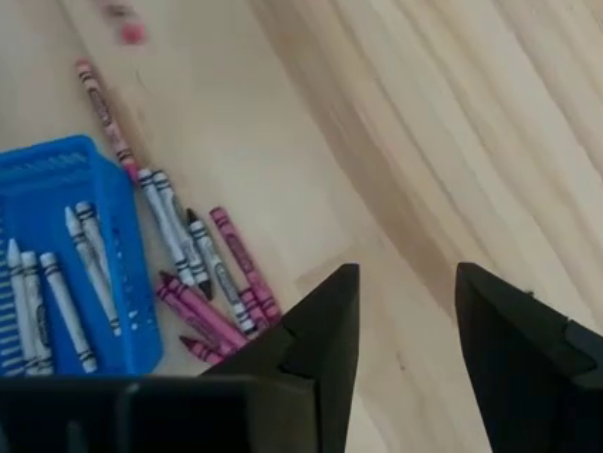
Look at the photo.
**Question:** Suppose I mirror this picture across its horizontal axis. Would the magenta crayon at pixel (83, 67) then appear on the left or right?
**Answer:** Left

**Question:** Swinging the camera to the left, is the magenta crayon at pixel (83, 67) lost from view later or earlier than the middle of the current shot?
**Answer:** Later

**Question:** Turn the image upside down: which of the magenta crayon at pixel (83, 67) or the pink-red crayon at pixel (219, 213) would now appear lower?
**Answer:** The magenta crayon

